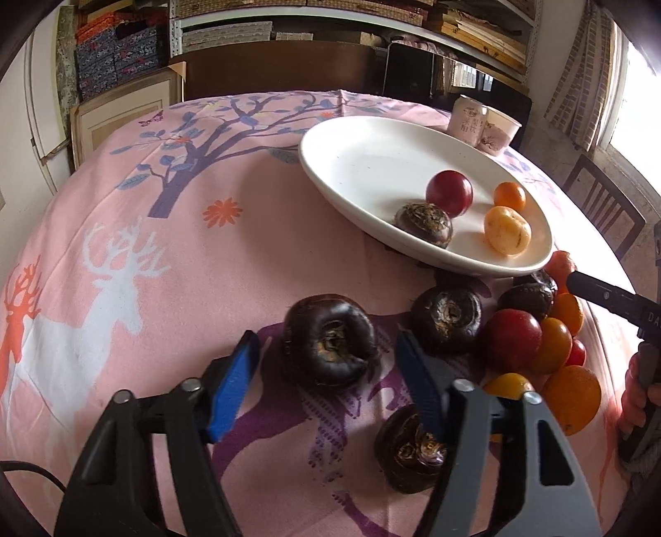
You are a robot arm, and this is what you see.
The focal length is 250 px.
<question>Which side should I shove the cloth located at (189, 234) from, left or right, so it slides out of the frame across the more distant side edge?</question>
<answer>left</answer>
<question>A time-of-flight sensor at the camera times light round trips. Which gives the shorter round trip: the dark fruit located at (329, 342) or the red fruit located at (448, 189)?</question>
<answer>the dark fruit</answer>
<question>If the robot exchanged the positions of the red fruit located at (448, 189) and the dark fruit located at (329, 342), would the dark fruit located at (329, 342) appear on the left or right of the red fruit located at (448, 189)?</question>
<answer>right</answer>
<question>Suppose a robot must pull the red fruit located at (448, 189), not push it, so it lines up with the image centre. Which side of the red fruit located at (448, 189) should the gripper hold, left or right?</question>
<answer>left</answer>
